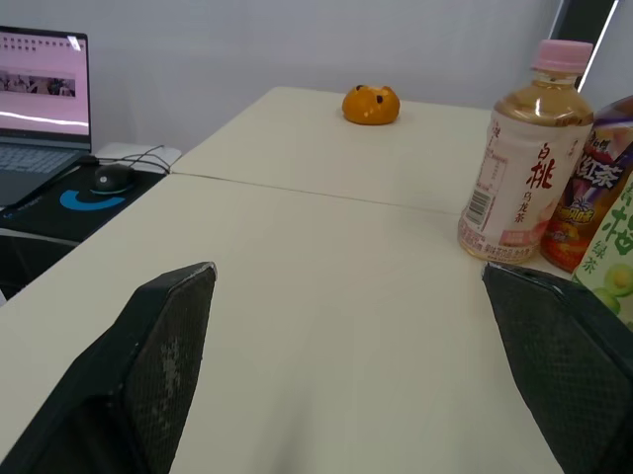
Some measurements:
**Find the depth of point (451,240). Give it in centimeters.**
Close to 32.5 cm.

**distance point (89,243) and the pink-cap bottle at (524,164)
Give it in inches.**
My estimate is 12.5 in.

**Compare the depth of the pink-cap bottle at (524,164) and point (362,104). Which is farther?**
The farther one is point (362,104).

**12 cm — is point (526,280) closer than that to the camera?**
Yes

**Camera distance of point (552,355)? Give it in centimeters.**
Roughly 7.4 cm.

